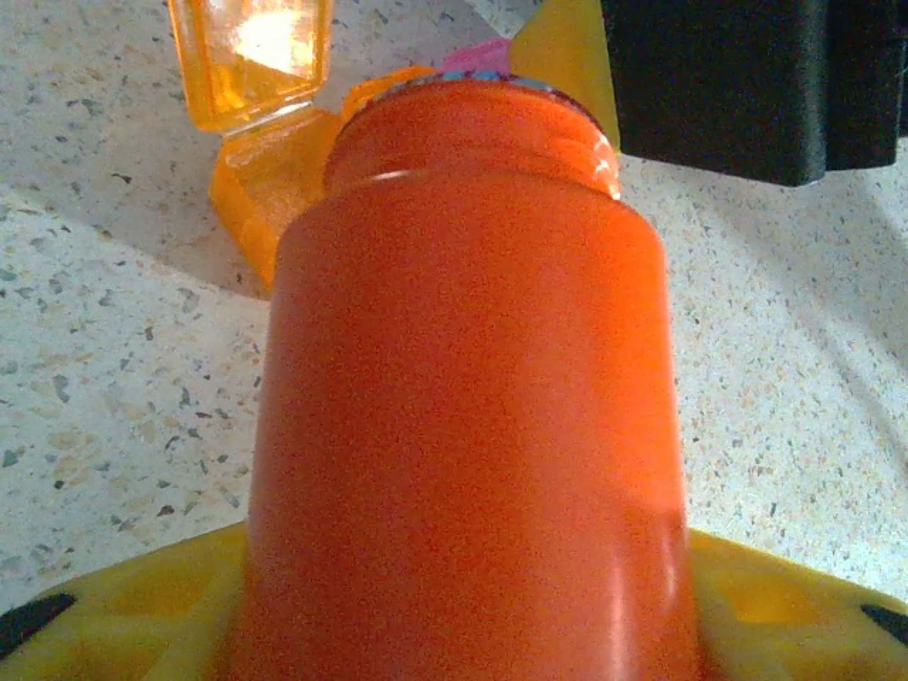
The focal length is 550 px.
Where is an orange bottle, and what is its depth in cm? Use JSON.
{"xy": [468, 397], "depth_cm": 5.0}
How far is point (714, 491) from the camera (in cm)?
17.9
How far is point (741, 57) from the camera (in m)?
0.09
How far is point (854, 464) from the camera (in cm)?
22.4
